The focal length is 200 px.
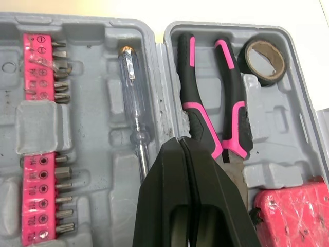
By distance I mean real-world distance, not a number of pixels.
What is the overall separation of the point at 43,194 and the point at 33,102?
5.2cm

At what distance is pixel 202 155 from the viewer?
0.075m

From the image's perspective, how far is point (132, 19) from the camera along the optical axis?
141mm

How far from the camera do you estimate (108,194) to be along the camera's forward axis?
11.8 cm

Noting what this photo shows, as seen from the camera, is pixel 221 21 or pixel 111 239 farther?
pixel 221 21

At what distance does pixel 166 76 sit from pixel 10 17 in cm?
10.2

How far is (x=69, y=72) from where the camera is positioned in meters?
0.136

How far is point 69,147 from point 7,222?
47mm

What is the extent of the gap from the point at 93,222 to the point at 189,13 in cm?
18.3

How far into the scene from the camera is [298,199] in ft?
0.466

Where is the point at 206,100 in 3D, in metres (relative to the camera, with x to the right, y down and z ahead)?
(0.031, -0.019, 0.156)

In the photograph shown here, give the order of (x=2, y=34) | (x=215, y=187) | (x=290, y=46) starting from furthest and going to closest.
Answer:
(x=290, y=46) > (x=2, y=34) > (x=215, y=187)

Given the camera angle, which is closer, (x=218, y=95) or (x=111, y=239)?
(x=111, y=239)

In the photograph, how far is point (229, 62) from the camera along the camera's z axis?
6.10 inches

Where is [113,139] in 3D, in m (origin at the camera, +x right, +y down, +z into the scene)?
(-0.035, 0.010, 0.135)

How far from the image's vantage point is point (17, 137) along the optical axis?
0.110 meters

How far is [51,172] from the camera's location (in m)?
0.112

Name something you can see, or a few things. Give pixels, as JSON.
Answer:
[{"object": "clear-handled screwdriver", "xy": [135, 103]}]
